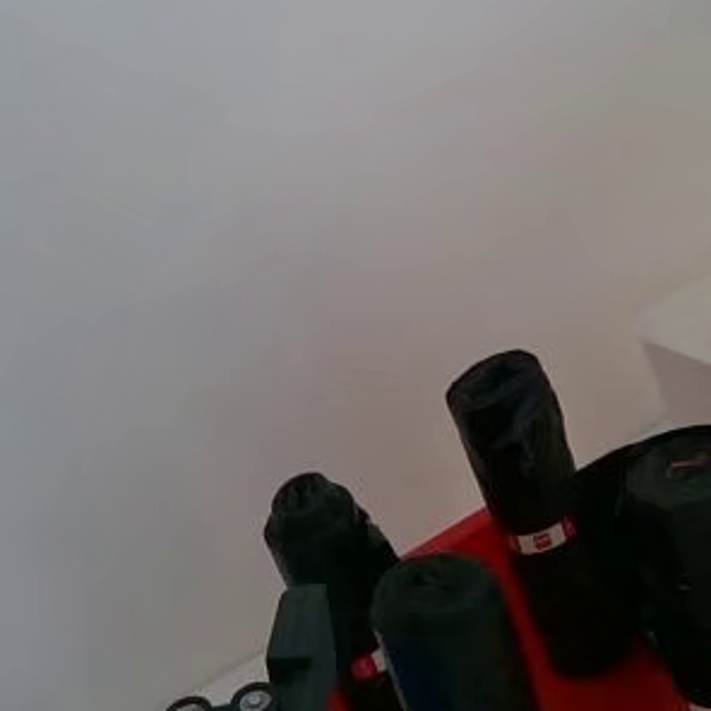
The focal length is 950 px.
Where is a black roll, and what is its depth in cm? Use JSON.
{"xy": [445, 630], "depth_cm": 27.4}
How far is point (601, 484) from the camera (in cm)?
32.3
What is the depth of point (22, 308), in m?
0.453
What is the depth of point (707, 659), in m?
0.311
